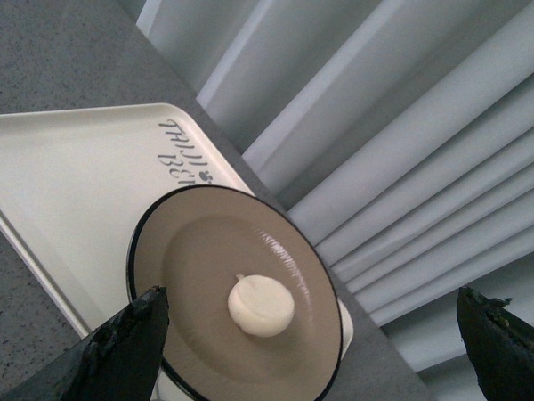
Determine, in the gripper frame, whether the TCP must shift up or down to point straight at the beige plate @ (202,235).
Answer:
down
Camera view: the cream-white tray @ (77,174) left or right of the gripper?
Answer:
left
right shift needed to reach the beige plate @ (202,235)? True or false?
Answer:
false
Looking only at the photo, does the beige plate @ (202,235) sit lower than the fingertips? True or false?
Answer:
false
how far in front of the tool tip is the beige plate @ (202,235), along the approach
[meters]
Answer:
roughly 0.207 m
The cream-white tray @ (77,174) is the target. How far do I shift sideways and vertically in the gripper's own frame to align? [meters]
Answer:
left 0.195 m, then down 0.060 m
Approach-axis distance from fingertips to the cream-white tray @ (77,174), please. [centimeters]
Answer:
roughly 23.0 cm
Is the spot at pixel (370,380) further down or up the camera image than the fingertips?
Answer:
down
